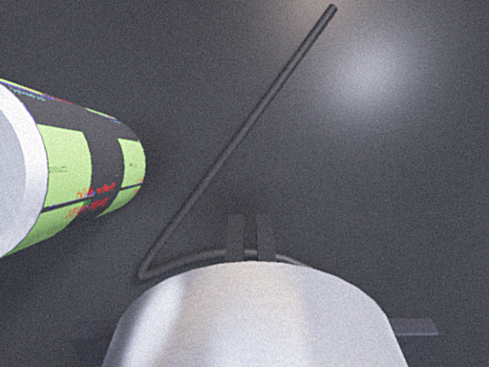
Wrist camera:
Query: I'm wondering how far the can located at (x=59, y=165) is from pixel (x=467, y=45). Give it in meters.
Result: 0.260
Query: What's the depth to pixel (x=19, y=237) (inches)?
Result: 4.0
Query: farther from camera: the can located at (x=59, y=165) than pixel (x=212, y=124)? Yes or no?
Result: No.
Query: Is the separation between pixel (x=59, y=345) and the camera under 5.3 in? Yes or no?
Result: No.
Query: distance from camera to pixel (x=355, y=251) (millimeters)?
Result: 229
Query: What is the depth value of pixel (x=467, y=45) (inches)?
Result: 8.7
